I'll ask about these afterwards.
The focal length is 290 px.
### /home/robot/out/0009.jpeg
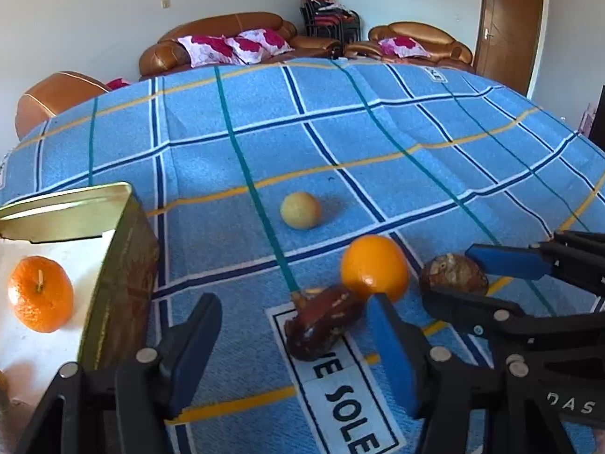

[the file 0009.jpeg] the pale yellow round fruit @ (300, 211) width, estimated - 29 millimetres.
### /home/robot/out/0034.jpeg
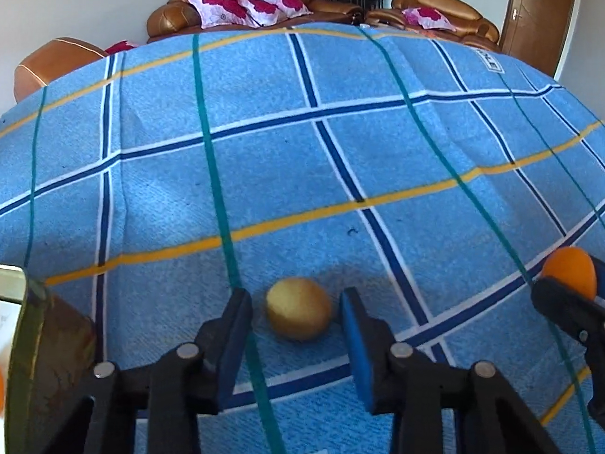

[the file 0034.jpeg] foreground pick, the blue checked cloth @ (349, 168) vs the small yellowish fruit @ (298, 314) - The small yellowish fruit.
